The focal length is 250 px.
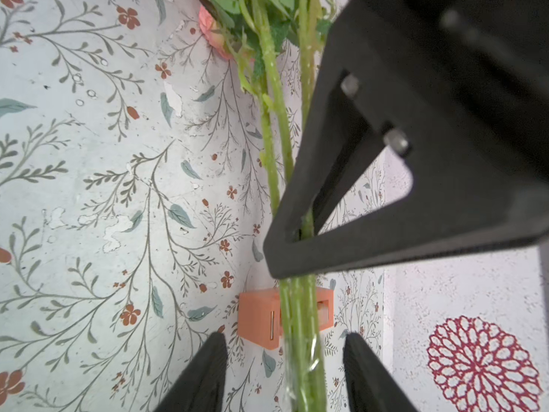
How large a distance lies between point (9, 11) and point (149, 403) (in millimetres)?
301

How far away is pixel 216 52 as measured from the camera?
0.980ft

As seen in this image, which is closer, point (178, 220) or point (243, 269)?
point (178, 220)

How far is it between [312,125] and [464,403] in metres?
0.645

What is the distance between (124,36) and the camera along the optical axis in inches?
9.11

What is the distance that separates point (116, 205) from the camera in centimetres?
21.9

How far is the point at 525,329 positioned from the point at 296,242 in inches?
23.05

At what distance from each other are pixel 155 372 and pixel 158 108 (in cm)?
22.8

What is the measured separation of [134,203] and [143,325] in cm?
10.1

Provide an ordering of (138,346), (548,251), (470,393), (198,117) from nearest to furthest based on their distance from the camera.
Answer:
(138,346)
(198,117)
(548,251)
(470,393)

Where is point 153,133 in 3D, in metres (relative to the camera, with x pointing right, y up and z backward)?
(-0.114, 0.064, -0.243)

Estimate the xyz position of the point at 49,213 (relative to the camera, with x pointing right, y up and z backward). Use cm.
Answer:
(-16.3, -0.5, -19.0)

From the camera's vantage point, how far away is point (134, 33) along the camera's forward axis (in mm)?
237

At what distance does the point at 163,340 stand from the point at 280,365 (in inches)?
6.63

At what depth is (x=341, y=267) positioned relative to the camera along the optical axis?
0.072 metres

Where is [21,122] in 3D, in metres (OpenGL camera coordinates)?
(-0.177, 0.054, -0.183)

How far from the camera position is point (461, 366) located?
475 mm

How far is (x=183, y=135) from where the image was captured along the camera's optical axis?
0.263 meters

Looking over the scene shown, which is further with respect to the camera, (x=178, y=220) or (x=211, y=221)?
(x=211, y=221)

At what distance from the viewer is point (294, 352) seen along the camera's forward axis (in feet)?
0.302

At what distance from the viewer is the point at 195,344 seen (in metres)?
0.256

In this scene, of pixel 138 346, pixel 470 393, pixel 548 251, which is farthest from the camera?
pixel 470 393

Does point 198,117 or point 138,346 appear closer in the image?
point 138,346
